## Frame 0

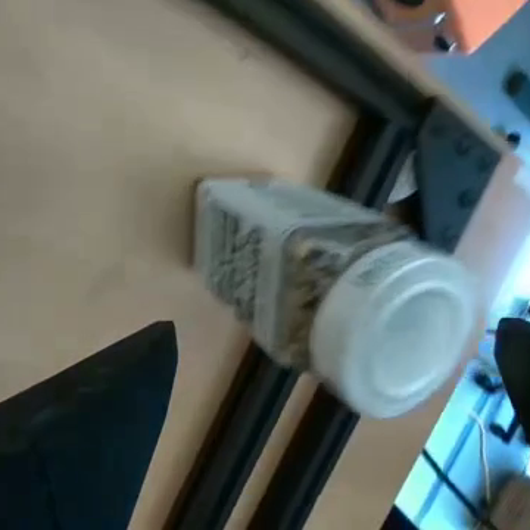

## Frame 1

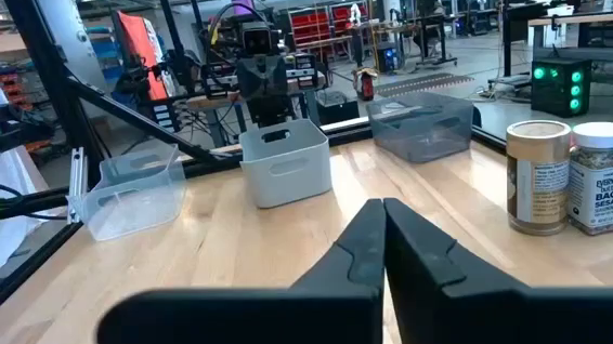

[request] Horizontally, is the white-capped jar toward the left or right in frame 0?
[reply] right
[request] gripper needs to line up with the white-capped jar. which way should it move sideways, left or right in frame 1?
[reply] right
